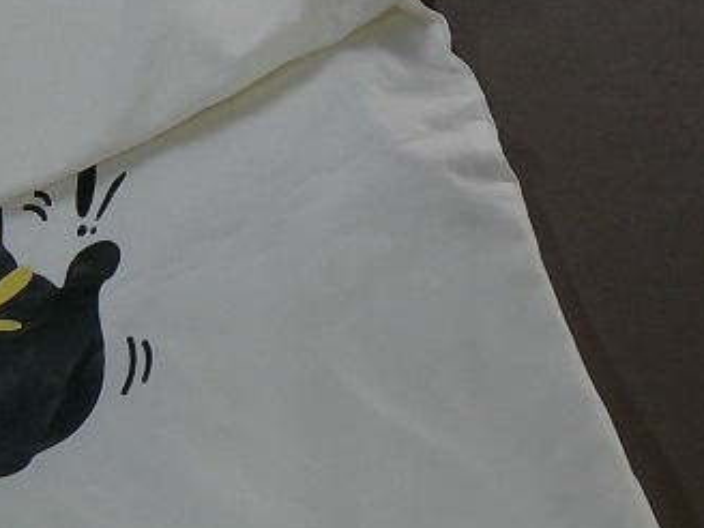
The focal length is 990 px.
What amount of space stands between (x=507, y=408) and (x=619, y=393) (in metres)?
0.036

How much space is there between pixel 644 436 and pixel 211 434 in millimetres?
153

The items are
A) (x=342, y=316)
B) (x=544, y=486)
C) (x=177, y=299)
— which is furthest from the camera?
(x=177, y=299)

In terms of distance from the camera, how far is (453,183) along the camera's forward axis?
343 millimetres

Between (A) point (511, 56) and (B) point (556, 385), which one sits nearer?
(B) point (556, 385)

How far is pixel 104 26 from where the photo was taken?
43.7 centimetres

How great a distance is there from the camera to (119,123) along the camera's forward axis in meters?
0.414

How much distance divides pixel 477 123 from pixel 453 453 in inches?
4.54

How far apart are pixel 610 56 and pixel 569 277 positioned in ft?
0.256

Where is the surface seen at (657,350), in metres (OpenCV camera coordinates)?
(0.094, 0.027, 0.298)

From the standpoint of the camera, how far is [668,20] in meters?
0.329

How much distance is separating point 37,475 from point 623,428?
222mm

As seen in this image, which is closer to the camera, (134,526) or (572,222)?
(572,222)

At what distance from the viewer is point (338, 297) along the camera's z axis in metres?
0.349

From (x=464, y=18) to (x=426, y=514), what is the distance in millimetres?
178

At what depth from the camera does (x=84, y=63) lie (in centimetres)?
43.4

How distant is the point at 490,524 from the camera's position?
0.991 feet

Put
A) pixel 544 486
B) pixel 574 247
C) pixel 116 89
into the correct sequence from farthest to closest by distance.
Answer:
pixel 116 89, pixel 574 247, pixel 544 486

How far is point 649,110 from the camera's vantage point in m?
0.323

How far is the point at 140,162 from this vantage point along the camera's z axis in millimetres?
407

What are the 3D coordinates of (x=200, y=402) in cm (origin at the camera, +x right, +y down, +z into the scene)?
(-5.4, 5.0, 36.2)

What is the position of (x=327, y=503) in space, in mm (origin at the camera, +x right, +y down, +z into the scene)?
(-8, 80, 329)

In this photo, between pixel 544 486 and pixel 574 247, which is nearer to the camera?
pixel 544 486
